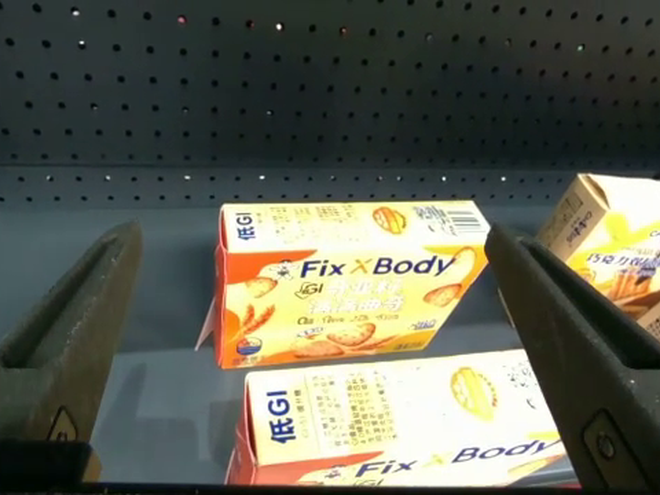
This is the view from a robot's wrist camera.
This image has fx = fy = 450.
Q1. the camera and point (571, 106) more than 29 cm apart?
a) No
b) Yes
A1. b)

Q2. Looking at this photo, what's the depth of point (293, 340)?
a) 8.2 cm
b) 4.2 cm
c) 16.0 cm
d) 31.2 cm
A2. d)

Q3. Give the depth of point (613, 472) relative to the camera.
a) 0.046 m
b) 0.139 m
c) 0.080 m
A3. c)

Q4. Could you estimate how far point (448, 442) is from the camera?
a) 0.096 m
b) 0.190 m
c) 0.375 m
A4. b)

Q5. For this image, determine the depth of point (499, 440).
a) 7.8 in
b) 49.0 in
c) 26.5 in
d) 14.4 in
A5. a)

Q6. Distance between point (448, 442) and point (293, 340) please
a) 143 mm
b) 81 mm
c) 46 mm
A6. a)

